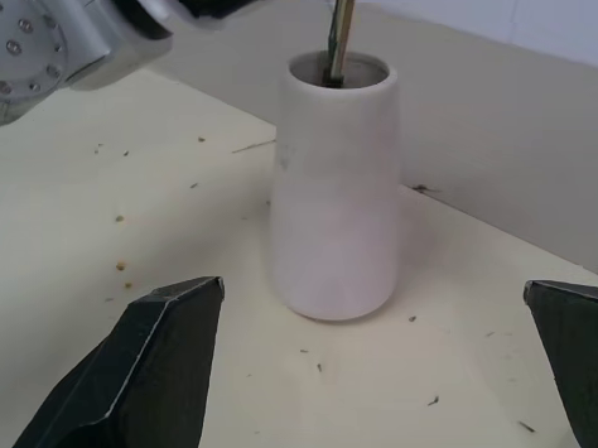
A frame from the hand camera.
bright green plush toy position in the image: Can't see any bright green plush toy.
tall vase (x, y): column 334, row 187
